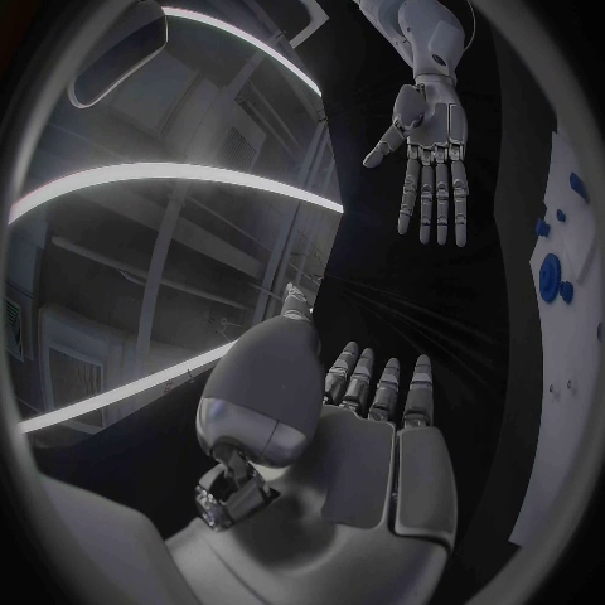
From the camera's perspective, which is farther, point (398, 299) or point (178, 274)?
point (178, 274)

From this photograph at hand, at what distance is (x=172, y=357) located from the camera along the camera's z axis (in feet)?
5.73

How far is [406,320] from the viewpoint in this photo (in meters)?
0.97

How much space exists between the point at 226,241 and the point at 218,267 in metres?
0.30

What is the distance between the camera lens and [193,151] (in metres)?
1.35

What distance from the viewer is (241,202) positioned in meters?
2.07

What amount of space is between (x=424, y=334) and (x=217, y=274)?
7.624 ft

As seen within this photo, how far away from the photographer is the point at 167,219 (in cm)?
132.2

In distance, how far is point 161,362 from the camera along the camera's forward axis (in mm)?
1539

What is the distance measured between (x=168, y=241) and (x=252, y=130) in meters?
1.61

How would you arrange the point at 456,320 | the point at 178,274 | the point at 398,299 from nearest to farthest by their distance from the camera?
1. the point at 456,320
2. the point at 398,299
3. the point at 178,274

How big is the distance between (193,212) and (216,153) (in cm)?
62.4

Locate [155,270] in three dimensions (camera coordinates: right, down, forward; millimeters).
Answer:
(-1548, -281, 1361)

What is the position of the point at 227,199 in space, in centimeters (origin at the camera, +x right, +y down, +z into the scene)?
(-100.6, -108.4, 193.0)

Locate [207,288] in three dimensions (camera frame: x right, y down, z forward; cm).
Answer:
(-131.5, -17.5, 208.0)

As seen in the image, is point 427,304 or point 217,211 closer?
point 427,304

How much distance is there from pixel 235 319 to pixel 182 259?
1.03 metres

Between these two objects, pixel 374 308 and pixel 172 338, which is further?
pixel 172 338

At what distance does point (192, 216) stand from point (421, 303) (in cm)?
237.0

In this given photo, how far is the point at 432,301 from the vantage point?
939mm

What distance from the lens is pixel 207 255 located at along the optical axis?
189.9 centimetres

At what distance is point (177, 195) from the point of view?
1.33 meters

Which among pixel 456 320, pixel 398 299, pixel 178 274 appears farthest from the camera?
pixel 178 274
